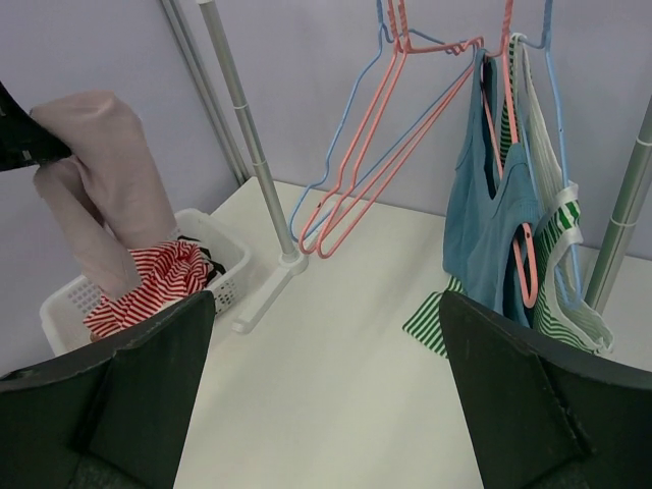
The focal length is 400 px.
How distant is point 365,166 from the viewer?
0.862 m

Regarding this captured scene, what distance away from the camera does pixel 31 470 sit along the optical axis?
0.204 ft

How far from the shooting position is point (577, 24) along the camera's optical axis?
0.500 m

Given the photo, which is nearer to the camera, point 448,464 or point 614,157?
point 448,464

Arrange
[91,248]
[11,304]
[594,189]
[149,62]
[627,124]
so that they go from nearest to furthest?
1. [91,248]
2. [627,124]
3. [594,189]
4. [11,304]
5. [149,62]

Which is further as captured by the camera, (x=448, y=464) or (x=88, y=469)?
(x=448, y=464)

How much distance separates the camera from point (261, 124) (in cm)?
94.4

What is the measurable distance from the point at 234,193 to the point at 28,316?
0.527 metres

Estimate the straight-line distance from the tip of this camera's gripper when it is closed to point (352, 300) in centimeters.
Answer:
58.5

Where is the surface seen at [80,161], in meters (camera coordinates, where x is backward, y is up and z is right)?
(-0.480, 0.106, -0.303)

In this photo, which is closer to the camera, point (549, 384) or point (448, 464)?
point (549, 384)

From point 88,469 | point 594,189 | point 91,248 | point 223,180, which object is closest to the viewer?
point 88,469

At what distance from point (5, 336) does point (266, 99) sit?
0.693 meters

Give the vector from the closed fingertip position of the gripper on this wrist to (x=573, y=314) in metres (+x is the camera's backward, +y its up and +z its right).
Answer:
(-0.243, -0.046, 0.243)

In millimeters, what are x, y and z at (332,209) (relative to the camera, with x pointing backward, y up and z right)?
(-892, 88, 6)

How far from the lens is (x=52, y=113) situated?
0.448 metres

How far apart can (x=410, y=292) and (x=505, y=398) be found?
0.627 metres

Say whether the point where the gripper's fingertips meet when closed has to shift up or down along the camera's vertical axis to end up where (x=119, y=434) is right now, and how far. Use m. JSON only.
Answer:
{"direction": "down", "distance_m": 0.020}

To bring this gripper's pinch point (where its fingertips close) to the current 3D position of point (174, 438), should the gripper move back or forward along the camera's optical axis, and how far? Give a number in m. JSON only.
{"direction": "back", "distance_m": 0.037}

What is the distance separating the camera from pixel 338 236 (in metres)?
0.861

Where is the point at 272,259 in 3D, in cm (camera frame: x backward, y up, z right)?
(-85.0, -2.2, -12.2)

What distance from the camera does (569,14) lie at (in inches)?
19.59

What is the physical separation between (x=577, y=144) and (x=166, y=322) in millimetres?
669

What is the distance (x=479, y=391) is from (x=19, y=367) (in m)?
0.941

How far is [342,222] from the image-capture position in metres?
0.889

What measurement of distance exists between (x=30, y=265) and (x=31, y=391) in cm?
85.0

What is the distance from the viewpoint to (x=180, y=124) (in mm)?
927
